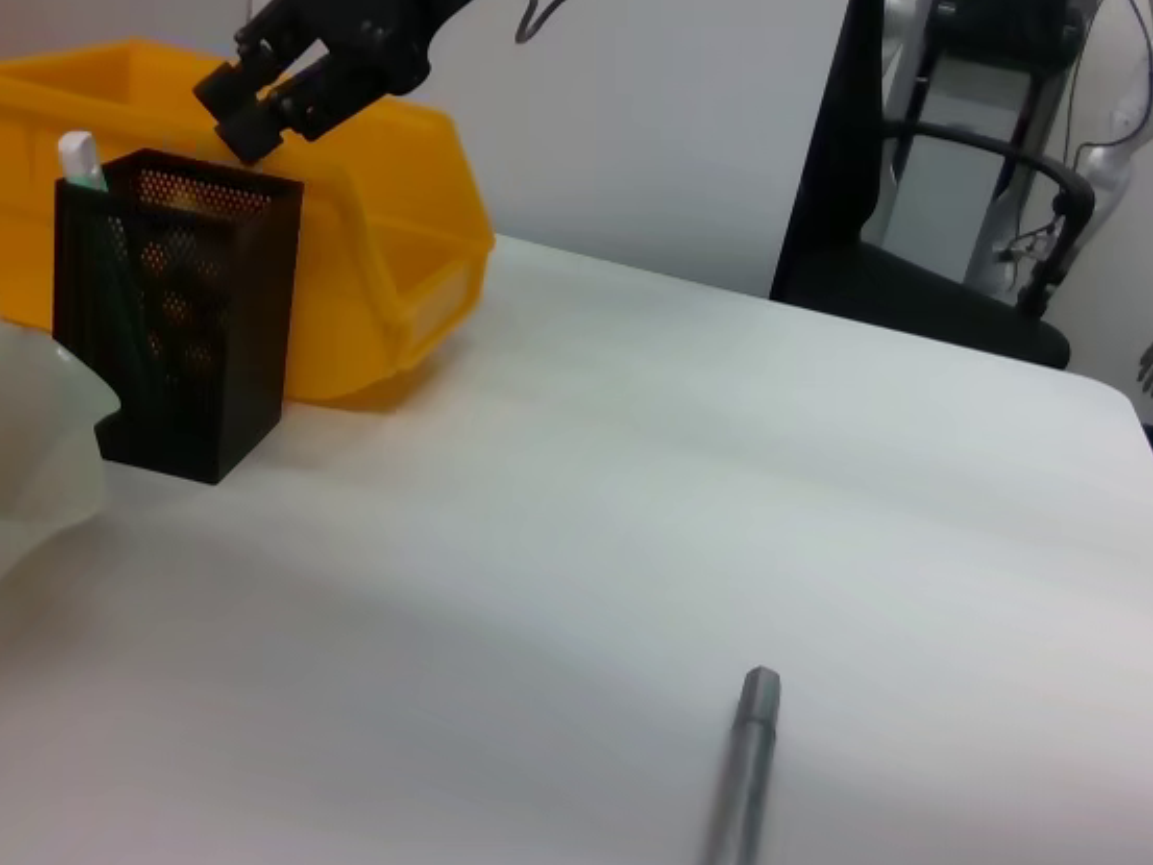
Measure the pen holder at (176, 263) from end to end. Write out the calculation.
Real size ≈ 13.0 cm
Endpoints: (155, 469), (182, 160)
Size in the image = √((182 − 155)² + (469 − 160)²) = 310 px
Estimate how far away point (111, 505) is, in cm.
47.7
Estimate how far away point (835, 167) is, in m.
1.94
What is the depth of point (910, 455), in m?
0.64
